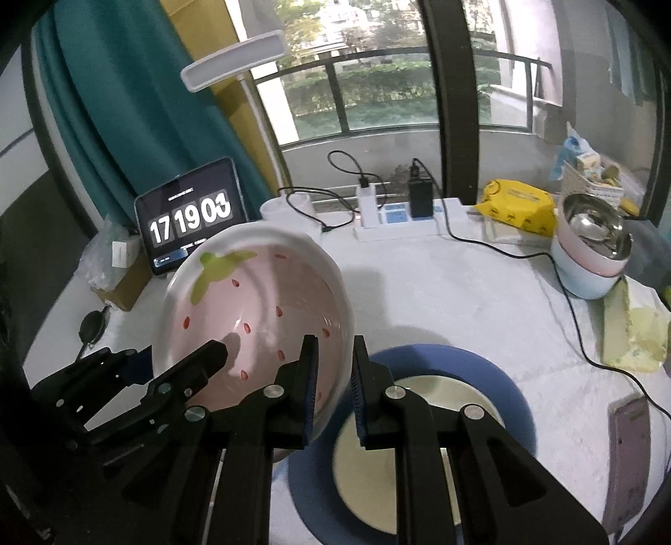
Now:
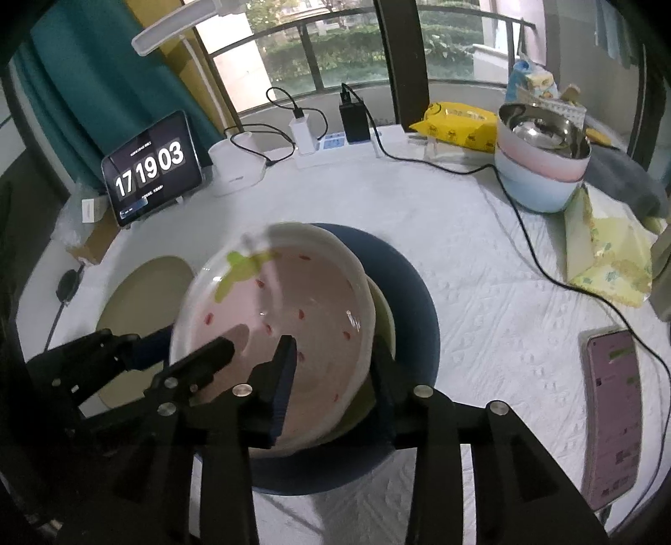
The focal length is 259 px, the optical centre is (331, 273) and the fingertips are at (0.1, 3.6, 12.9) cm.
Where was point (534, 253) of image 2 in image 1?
[580, 339]
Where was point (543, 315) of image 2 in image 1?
[584, 395]
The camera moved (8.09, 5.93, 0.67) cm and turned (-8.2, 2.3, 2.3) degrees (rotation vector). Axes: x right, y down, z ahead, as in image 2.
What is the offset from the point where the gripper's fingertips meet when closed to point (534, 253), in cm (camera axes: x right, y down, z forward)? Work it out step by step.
Same point in image 1: (580, 339)
Lens distortion: too large to triangulate
Depth ≈ 19.0 cm
Right of the camera ≈ 19.3 cm
Down from the camera ≈ -2.0 cm
From the fingertips = (right, down, depth) − fingertips = (19.3, -2.0, 19.0) − (0.1, 3.6, 12.9) = (19.2, -5.6, 6.1) cm
Between the fingers? no
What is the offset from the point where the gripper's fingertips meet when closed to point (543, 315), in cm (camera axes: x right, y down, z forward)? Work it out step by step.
Same point in image 1: (584, 395)
Lens distortion: too large to triangulate
Depth ≈ 16.9 cm
Right of the camera ≈ 18.7 cm
Down from the camera ≈ 3.7 cm
From the fingertips = (right, down, depth) − fingertips = (18.7, 3.7, 16.9) − (0.1, 3.6, 12.9) = (18.6, 0.1, 4.0) cm
Between the fingers? no
